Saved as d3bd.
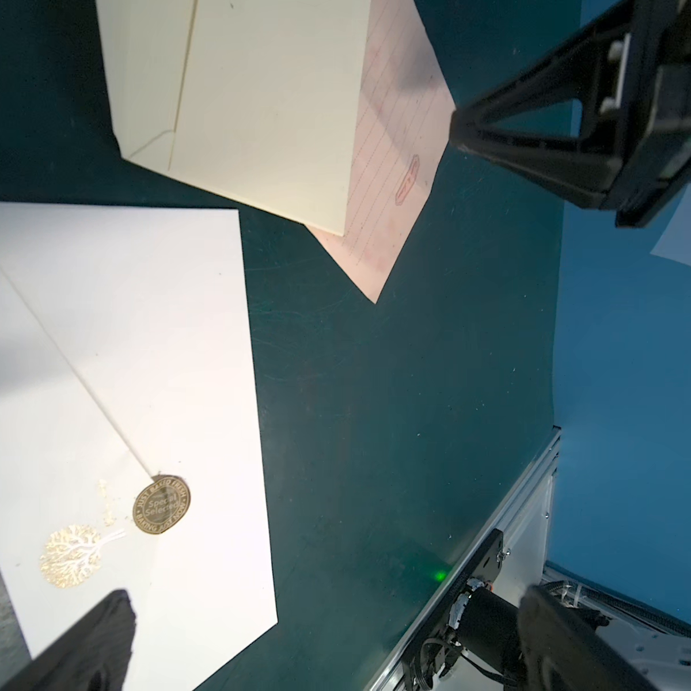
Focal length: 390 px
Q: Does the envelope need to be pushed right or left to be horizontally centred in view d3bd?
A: Right
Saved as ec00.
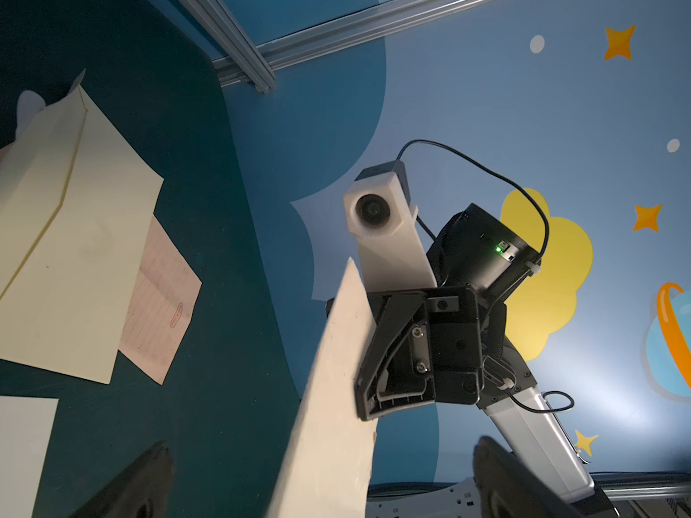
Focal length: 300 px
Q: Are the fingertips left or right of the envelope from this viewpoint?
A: Right
